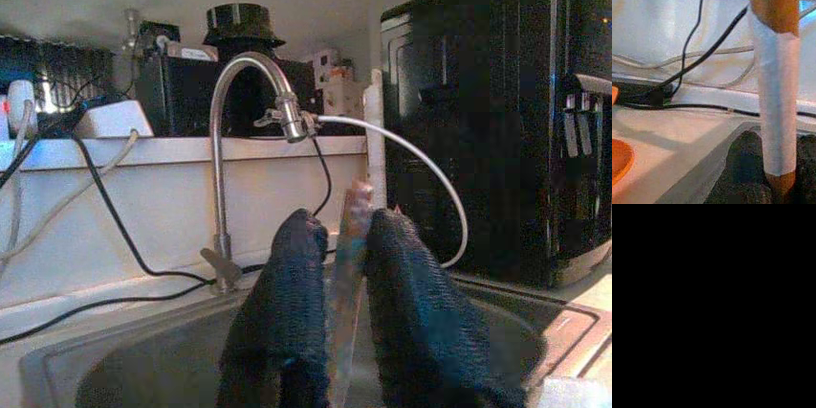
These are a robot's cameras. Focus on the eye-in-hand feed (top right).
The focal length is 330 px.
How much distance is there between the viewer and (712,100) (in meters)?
0.56

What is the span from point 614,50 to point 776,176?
1.933ft

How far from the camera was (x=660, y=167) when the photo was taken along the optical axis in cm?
31.2

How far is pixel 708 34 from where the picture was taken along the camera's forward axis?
1.800 feet

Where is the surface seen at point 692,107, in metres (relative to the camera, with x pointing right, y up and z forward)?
(-0.034, -0.009, 0.539)

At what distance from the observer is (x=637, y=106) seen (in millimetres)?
520

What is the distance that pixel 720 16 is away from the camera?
53.8 centimetres

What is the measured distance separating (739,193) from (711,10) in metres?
0.51

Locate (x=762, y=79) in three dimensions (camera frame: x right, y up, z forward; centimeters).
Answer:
(0.9, 0.4, 6.1)

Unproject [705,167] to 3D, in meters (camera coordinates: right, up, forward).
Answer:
(-0.008, -0.064, 0.318)

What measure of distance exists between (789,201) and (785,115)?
2.3 centimetres

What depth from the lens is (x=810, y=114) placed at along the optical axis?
1.684 ft

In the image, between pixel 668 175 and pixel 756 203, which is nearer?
pixel 756 203

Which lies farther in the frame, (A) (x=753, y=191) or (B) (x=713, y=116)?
(B) (x=713, y=116)

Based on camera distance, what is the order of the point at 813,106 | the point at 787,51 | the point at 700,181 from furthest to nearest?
the point at 813,106, the point at 700,181, the point at 787,51

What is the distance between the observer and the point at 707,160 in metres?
0.34

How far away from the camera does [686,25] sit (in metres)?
0.56

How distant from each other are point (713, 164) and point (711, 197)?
0.858 feet

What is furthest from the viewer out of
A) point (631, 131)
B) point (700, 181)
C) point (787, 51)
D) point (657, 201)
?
point (631, 131)

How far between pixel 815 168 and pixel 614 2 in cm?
59.5

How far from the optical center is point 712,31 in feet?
1.79
